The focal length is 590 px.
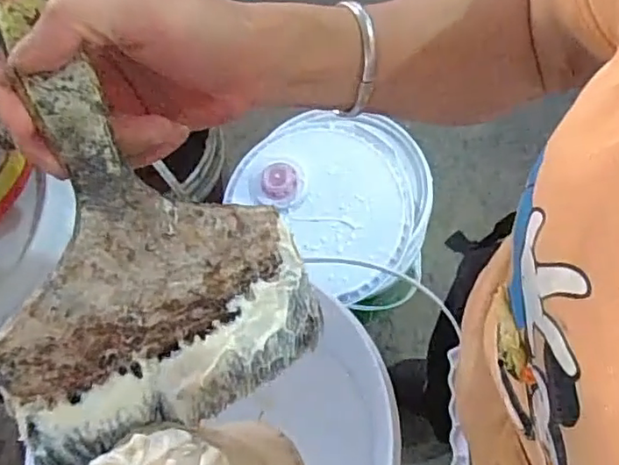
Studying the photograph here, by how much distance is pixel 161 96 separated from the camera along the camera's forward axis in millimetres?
269

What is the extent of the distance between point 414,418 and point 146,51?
1057 millimetres

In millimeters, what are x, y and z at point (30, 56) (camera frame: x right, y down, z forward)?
(-104, -66, 215)

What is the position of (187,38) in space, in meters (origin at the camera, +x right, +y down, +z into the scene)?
(-0.050, -0.080, 0.234)

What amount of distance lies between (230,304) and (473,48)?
19.9 cm

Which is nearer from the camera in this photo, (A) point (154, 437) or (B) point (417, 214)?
(A) point (154, 437)

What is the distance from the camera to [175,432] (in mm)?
243

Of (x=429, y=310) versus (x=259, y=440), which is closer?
(x=259, y=440)

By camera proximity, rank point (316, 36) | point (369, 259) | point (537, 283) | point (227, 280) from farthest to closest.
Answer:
point (369, 259)
point (316, 36)
point (227, 280)
point (537, 283)

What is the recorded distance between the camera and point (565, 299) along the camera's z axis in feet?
0.67

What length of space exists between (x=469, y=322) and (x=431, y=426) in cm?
74.7

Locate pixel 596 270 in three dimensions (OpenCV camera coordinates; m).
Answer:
(0.094, 0.012, 0.192)

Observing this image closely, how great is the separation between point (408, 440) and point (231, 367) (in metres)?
1.00

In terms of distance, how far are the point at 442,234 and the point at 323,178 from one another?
53.8 cm

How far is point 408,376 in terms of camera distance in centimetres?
118.4

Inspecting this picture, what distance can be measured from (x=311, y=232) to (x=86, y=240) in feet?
2.22

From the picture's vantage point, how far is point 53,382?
8.99 inches

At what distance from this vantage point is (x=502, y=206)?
1.34 meters

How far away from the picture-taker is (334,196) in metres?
0.90

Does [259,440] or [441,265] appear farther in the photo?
[441,265]

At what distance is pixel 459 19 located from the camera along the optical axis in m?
0.32

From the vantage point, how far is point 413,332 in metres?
1.25

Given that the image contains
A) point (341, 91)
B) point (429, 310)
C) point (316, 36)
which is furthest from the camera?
point (429, 310)
